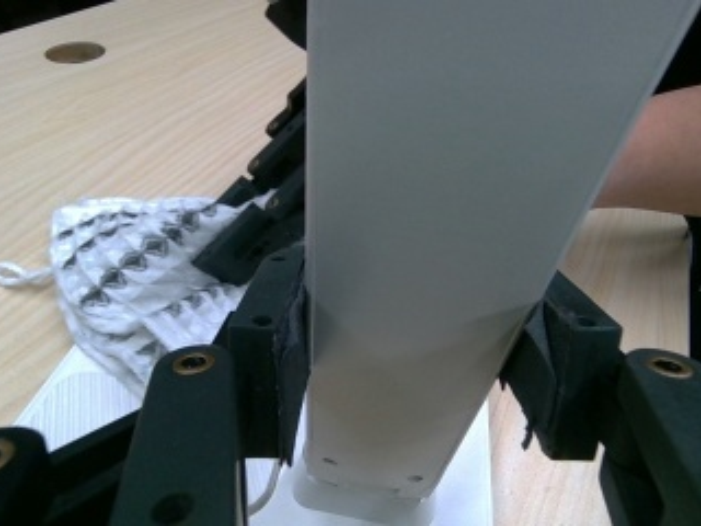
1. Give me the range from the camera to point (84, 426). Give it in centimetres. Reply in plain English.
Looks like 18.8 cm.
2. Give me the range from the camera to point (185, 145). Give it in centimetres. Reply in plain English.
Looks like 33.5 cm.
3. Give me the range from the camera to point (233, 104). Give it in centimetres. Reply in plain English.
Looks like 38.3 cm.
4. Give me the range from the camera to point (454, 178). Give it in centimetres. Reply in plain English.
Looks like 6.4 cm.
